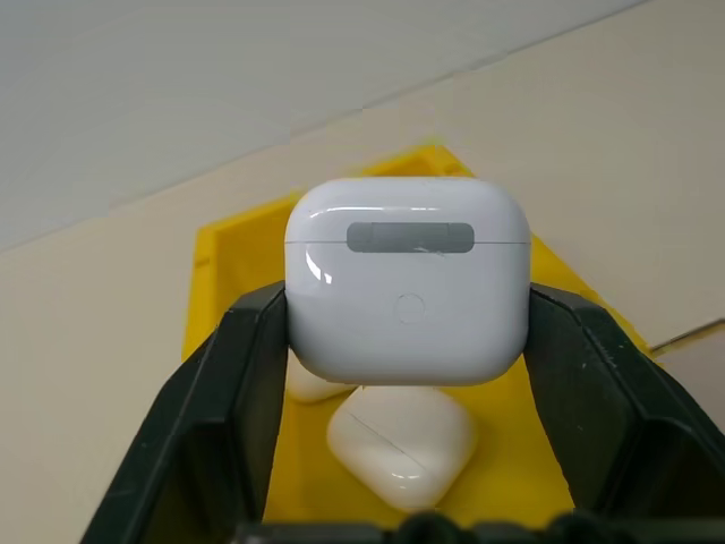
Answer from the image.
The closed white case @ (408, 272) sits 9 cm from the camera.
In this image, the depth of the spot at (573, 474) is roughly 7 cm.
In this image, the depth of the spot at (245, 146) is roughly 43 cm.
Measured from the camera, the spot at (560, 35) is 49 cm away.
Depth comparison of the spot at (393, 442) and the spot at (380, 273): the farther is the spot at (393, 442).
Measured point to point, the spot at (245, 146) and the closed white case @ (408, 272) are 39 cm apart.
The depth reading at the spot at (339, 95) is 43 cm.
